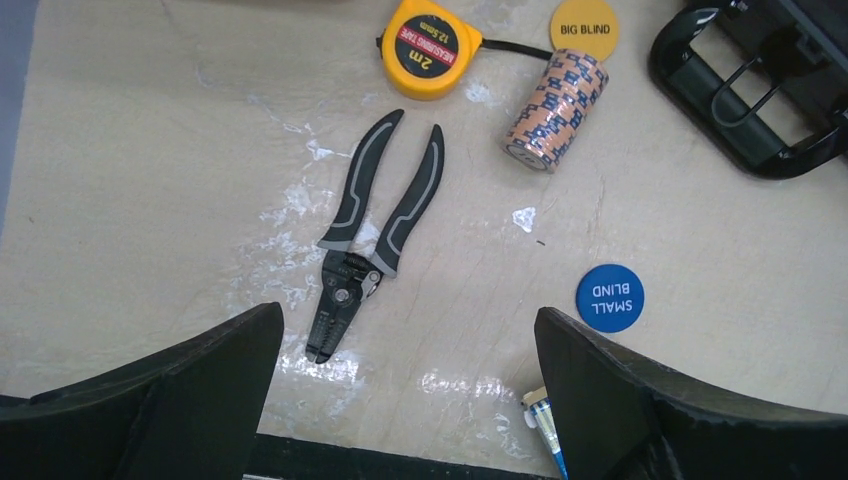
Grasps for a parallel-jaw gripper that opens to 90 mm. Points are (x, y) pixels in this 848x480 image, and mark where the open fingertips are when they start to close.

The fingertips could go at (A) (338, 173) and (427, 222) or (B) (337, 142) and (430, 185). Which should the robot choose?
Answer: A

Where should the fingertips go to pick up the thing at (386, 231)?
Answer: [[314, 218], [416, 263]]

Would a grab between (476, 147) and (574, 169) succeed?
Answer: Yes

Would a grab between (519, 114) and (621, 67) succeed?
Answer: No

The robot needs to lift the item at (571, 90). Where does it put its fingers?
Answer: [[509, 94], [582, 140]]

